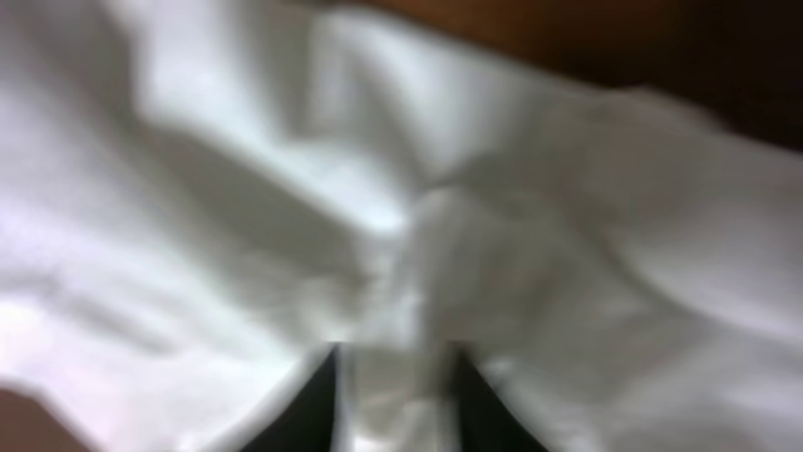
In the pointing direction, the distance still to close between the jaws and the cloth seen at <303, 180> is 4.9 centimetres.
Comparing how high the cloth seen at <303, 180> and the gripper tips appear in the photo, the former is higher.
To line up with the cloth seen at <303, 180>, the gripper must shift left.
